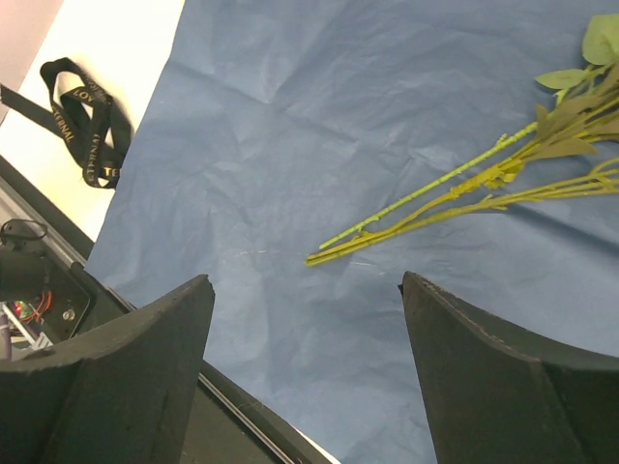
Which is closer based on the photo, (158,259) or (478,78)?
(478,78)

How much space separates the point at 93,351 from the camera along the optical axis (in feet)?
0.248

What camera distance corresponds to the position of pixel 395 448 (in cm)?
31.2

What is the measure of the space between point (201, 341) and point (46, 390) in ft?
0.257

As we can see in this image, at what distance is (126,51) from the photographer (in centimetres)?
48.8

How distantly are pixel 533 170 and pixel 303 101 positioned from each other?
222 mm

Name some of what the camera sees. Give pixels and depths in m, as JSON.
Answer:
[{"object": "ribbon", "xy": [87, 120], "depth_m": 0.489}]

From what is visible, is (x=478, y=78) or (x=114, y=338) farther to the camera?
(x=478, y=78)

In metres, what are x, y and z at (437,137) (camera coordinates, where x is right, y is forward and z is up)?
(0.112, 0.331, 0.088)

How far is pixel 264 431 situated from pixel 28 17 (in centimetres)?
67.4

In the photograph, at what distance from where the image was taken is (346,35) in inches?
14.74

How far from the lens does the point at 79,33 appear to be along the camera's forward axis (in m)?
0.528

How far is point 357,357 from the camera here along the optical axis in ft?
1.091

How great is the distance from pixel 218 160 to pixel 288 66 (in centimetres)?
12.4

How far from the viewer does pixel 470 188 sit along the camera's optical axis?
0.302 m

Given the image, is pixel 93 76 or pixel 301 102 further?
pixel 93 76

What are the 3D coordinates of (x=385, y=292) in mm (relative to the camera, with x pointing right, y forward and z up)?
(66, 332, -48)

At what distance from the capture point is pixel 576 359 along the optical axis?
6.6cm
